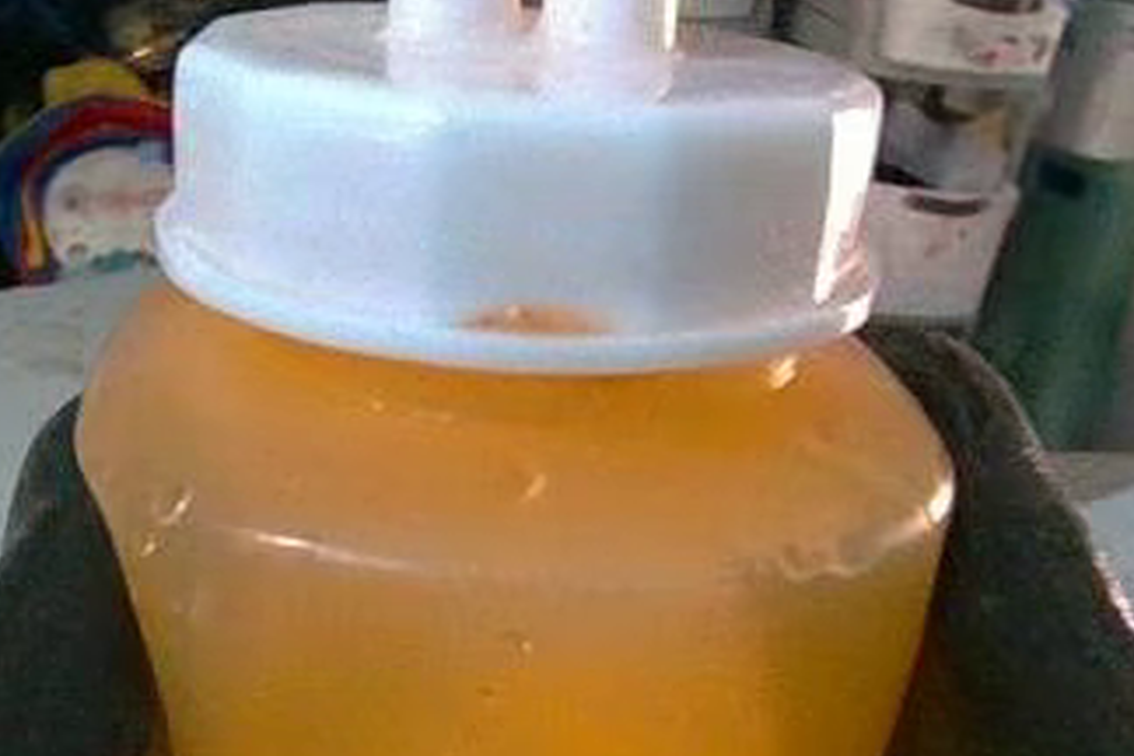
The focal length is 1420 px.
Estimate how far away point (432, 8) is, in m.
0.068
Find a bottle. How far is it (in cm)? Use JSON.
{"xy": [572, 666], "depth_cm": 6.0}
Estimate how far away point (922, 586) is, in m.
0.067
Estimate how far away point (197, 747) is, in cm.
6.4
